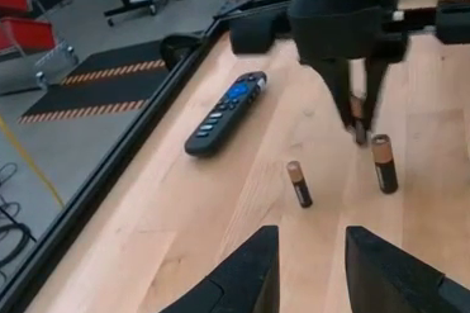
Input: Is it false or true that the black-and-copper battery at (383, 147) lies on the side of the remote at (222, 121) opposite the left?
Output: True
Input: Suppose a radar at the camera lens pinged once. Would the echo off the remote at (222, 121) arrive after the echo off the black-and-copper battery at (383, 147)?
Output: Yes
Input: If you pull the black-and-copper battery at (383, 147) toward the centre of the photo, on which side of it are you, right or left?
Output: Left
